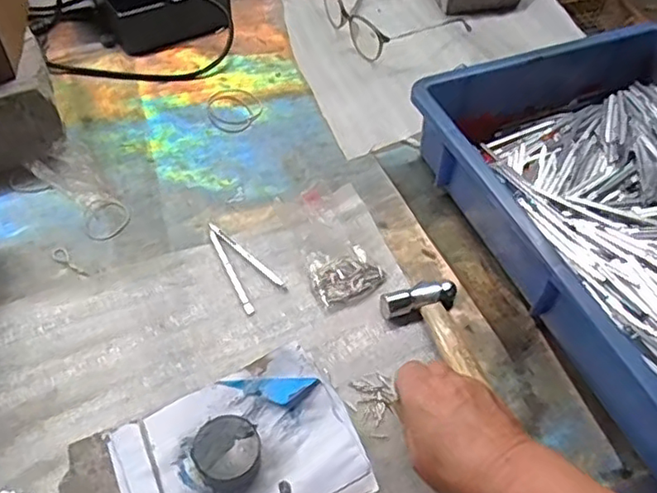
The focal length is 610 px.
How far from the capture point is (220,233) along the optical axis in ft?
1.695

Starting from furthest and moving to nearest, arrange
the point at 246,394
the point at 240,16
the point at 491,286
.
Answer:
the point at 240,16
the point at 491,286
the point at 246,394

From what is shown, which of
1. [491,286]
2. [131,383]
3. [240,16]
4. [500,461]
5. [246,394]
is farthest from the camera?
[240,16]

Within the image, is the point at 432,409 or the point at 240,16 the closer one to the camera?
the point at 432,409

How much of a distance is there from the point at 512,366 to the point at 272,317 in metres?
0.185

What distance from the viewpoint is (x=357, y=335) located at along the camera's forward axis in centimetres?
46.9

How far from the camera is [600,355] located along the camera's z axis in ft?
1.349

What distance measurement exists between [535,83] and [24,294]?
1.596ft

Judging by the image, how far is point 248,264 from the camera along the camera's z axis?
1.642 feet

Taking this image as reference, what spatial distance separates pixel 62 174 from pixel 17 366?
181mm

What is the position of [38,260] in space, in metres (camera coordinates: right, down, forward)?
(-0.233, 0.012, 0.495)

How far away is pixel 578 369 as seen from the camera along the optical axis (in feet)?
1.482

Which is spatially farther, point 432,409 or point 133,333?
point 133,333

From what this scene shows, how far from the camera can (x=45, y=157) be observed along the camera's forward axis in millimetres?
539

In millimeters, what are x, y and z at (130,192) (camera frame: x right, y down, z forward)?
(-174, -48, 541)

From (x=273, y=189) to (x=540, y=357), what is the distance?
0.267m

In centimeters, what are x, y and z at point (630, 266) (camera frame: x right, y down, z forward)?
(23.3, 1.6, 47.4)

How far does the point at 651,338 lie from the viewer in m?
0.436

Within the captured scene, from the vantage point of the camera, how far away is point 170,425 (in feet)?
1.238

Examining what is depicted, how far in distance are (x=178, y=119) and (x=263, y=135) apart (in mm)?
85

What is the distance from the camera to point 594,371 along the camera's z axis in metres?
0.432

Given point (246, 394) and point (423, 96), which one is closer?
point (246, 394)

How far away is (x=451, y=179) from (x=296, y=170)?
0.465 ft
